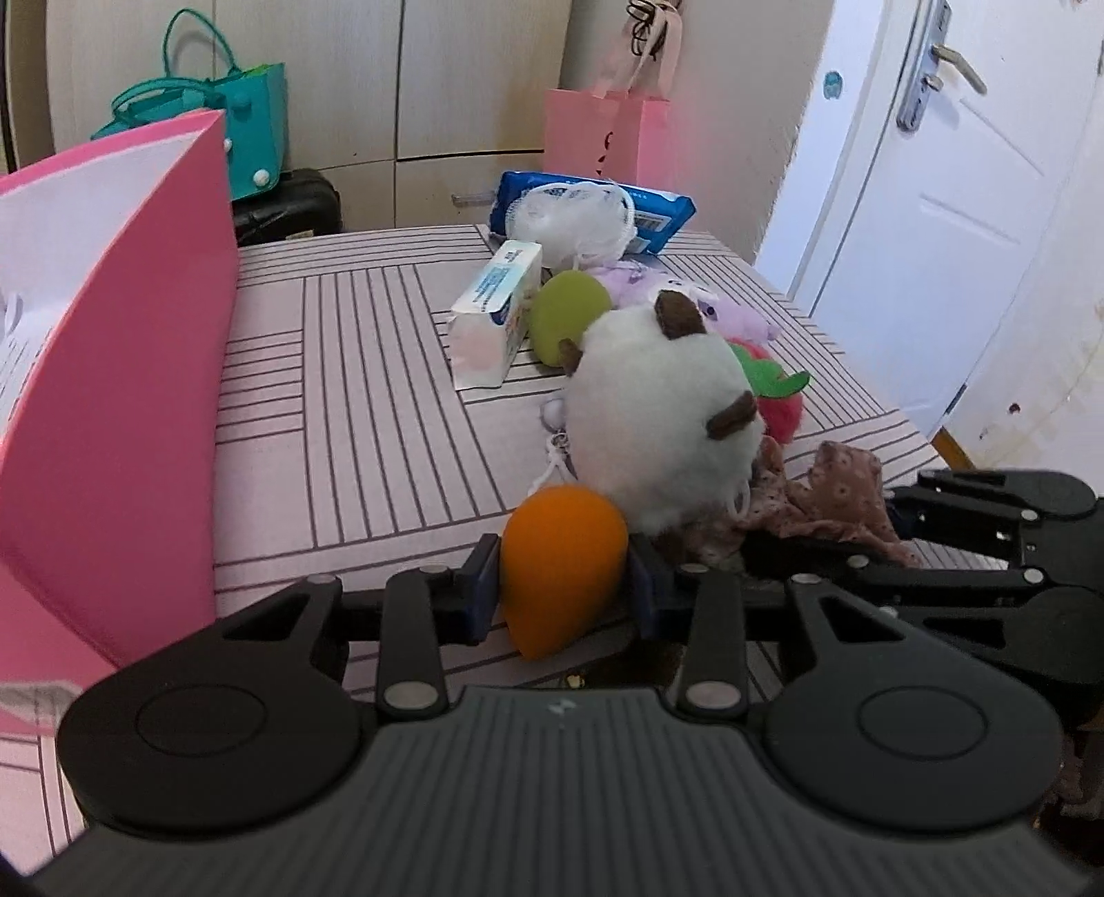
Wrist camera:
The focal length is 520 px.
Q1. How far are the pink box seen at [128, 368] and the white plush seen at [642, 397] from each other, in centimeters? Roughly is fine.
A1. about 15 cm

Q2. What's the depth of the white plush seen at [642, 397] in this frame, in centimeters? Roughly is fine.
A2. about 16 cm

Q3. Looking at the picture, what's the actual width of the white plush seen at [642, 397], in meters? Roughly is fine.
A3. about 0.06 m

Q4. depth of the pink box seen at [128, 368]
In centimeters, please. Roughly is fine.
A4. about 10 cm

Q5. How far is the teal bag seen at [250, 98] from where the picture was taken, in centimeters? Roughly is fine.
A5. about 54 cm

